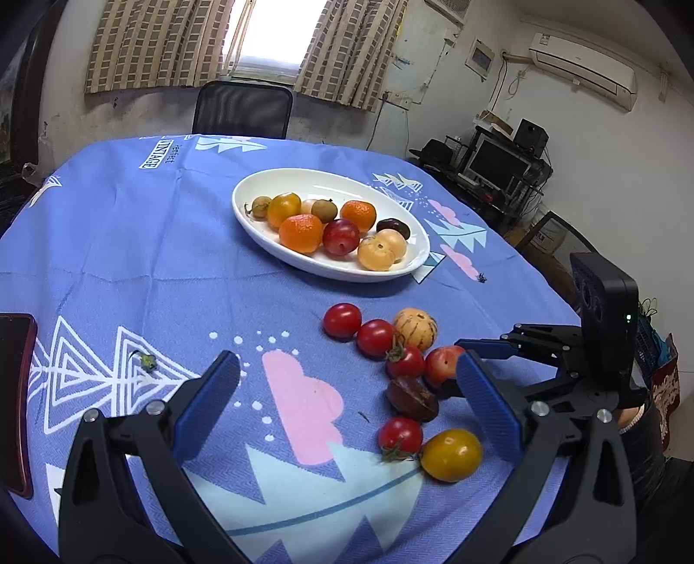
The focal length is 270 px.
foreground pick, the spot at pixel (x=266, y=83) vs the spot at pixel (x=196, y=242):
spot at pixel (x=196, y=242)
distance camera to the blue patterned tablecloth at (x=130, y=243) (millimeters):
207
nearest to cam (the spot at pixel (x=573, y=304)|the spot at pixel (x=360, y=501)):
spot at pixel (x=360, y=501)
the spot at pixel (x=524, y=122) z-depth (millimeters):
1235
